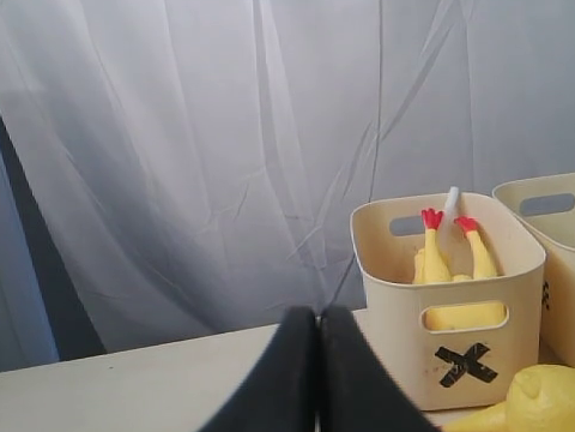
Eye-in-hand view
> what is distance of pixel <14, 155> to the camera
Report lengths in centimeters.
91 cm.
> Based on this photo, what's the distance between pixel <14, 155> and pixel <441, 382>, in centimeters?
70 cm.
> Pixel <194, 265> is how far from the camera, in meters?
0.96 m.
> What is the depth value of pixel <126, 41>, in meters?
0.81 m.
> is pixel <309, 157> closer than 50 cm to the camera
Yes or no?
No.
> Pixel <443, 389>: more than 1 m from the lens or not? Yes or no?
No.
